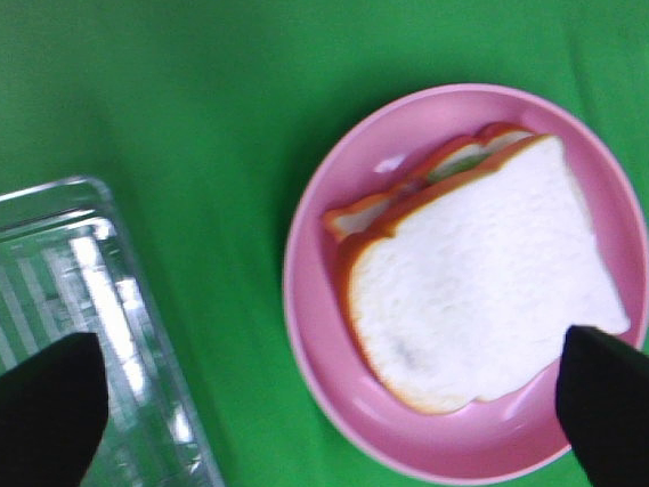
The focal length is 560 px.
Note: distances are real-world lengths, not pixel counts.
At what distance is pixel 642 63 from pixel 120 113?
29.8 centimetres

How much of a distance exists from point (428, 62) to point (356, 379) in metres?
0.173

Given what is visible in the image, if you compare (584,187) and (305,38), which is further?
(584,187)

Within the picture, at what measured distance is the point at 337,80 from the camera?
285 mm

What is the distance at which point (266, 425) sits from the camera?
0.986ft

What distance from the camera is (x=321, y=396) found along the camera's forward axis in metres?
0.268

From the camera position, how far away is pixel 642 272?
311 millimetres

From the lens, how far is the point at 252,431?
299 mm

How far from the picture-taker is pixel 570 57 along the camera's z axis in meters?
0.320

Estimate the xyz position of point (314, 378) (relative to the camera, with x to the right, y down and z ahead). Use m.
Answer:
(-0.005, 0.063, 0.269)

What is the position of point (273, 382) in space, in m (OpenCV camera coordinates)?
(-0.027, 0.073, 0.299)

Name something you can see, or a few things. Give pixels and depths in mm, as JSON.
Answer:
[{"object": "sandwich", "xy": [483, 281], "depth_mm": 284}]

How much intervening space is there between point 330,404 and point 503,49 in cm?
21.1

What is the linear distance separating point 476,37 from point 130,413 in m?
0.264

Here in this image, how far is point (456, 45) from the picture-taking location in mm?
300

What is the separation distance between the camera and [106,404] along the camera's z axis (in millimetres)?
123

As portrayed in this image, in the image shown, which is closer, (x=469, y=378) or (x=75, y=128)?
(x=75, y=128)

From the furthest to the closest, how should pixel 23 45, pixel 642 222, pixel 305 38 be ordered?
pixel 642 222 > pixel 305 38 > pixel 23 45
